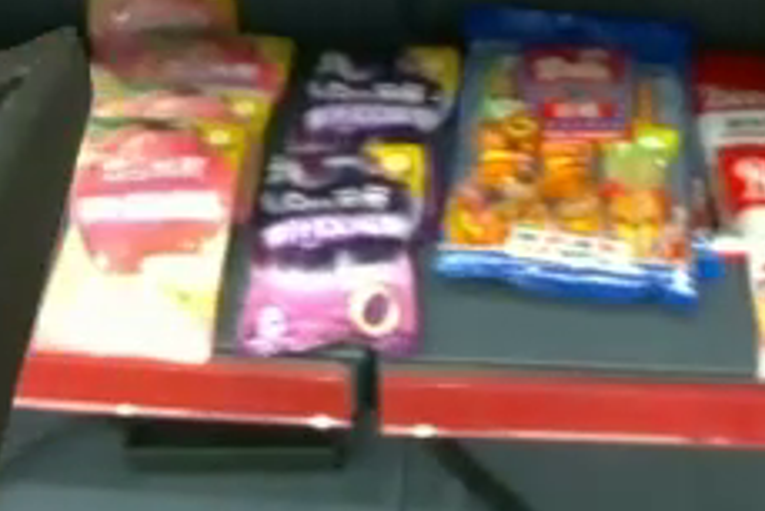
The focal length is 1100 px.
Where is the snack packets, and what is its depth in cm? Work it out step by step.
Position in the image: (539, 172)
Edge pixels: (458, 141), (700, 171)
Size in pixels = √((700 - 458)² + (171 - 141)²) = 244 px
Real size ≈ 16.1 cm
Distance from the camera = focal length · real size / size in pixels = 1100 · 16.1 / 244 = 72.6 cm
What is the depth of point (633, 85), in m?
0.766
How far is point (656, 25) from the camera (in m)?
0.805
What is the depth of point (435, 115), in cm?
76.9
